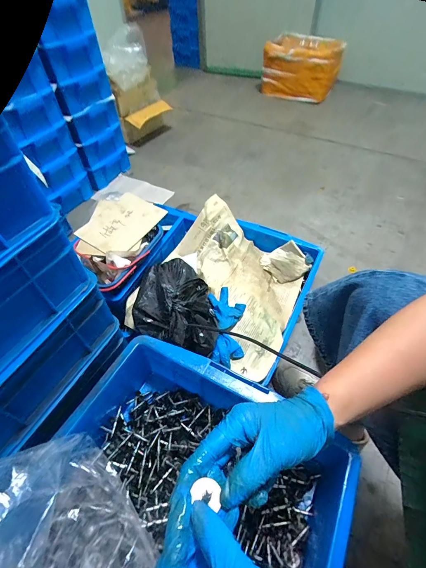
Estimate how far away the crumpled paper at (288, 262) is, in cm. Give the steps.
Edges: (270, 274), (302, 251)
Physical size ≈ 12.6 cm
Size in pixels = √((302 − 270)² + (274 − 251)²) = 39 px
Focal length ≈ 290 px
Depth = focal length × physical size ÷ size in pixels = 290 × 12.6 ÷ 39 = 93.7 cm
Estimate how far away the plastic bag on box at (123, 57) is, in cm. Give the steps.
Edges: (118, 28), (133, 87)
Physical size ≈ 28.2 cm
Size in pixels = √((133 − 118)² + (87 − 28)²) = 61 px
Depth = focal length × physical size ÷ size in pixels = 290 × 28.2 ÷ 61 = 134.1 cm
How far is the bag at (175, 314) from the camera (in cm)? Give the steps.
Edges: (133, 305), (218, 335)
Physical size ≈ 20.7 cm
Size in pixels = √((218 − 133)² + (335 − 305)²) = 90 px
Depth = focal length × physical size ÷ size in pixels = 290 × 20.7 ÷ 90 = 66.7 cm
